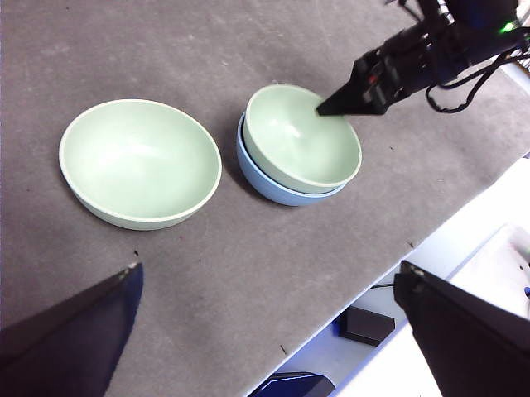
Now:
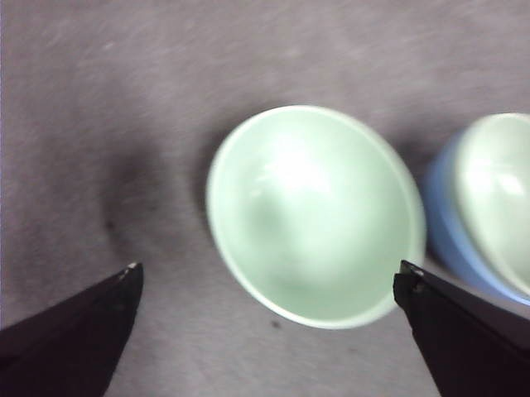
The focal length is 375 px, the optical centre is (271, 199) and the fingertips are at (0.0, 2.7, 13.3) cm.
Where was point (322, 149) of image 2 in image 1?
[148, 129]
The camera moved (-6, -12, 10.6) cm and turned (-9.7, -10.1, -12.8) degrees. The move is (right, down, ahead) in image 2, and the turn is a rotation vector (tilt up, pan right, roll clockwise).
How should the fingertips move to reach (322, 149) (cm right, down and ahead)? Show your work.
Match in image 1: (148, 129)
Lens distortion: small
Without the rotation = (148, 129) rotated by (9.7, 10.1, 12.8) degrees = (239, 46)
Parallax in y = 46 − 149 = -103 px
Pixels from centre = 46 − 199 = -153 px
Depth = (focal length × move down − pixels from centre × move ahead) ÷ parallax = (375 × (-12) − (-153) × 10.6) ÷ (-103) = (-4500 − (-1621.8)) ÷ (-103) = -2878.2 ÷ (-103) = 27.9 cm
Right of the camera = (x − centre x) × depth ÷ focal length = (322 − 271) × 27.9 ÷ 375 = 3.8 cm
Down from the camera = (y − centre y) × depth ÷ focal length = (149 − 199) × 27.9 ÷ 375 = -3.7 cm
Offset = (right, down, depth) − fingertips = (3.8, -3.7, 27.9) − (0.0, 2.7, 13.3) = (3.8, -6.4, 14.6) cm
Between the fingers? no
